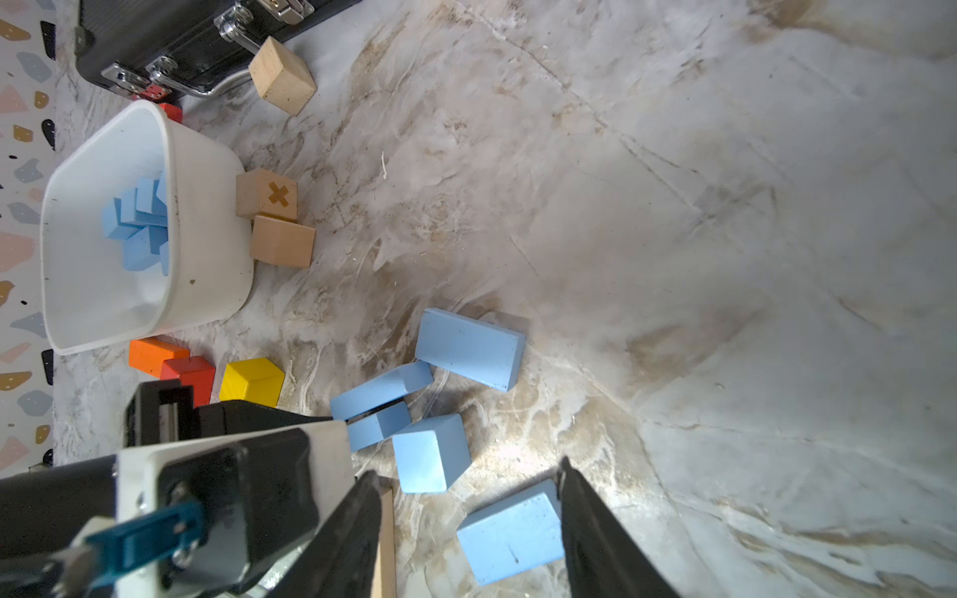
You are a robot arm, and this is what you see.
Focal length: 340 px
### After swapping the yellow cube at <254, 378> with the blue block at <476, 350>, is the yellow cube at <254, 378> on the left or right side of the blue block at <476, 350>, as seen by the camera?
Right

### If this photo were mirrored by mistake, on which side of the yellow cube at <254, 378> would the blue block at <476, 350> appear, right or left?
Left

